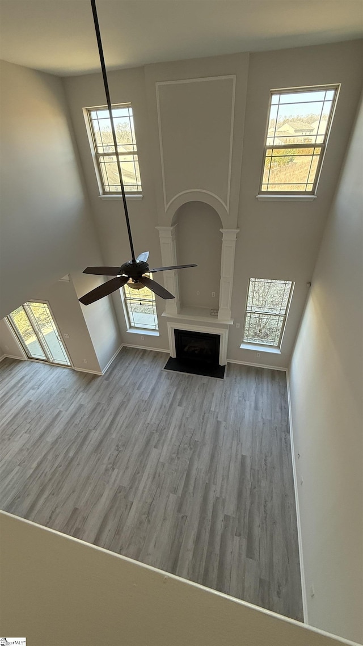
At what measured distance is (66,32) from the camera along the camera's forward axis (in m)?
2.81

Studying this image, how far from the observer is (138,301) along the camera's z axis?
21.1ft

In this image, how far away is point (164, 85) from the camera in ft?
12.6

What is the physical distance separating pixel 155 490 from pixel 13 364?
5091 mm

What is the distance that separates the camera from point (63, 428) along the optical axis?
5.23 metres

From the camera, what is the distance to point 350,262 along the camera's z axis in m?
2.99

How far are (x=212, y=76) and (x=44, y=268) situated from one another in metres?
3.72

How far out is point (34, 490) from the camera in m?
4.30

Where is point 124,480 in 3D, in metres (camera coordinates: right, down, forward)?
(-0.94, 2.59, 4.36)

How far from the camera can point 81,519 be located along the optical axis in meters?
3.92

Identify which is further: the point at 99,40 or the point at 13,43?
the point at 13,43

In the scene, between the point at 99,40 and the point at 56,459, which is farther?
the point at 56,459

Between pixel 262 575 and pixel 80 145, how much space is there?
711cm

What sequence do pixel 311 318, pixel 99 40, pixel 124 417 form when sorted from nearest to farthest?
1. pixel 99 40
2. pixel 311 318
3. pixel 124 417

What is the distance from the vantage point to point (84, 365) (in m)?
6.41

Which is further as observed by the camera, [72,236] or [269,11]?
[72,236]

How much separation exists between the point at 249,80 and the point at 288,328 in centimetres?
421

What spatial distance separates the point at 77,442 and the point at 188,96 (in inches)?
236

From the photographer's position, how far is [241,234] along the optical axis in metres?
4.84

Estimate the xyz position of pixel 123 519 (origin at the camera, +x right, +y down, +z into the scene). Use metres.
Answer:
(-0.86, 2.88, 3.90)

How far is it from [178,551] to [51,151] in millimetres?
6172

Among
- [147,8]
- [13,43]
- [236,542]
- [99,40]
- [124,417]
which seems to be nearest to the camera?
[99,40]

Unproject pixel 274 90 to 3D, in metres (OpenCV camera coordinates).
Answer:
(1.30, -3.25, 3.71)
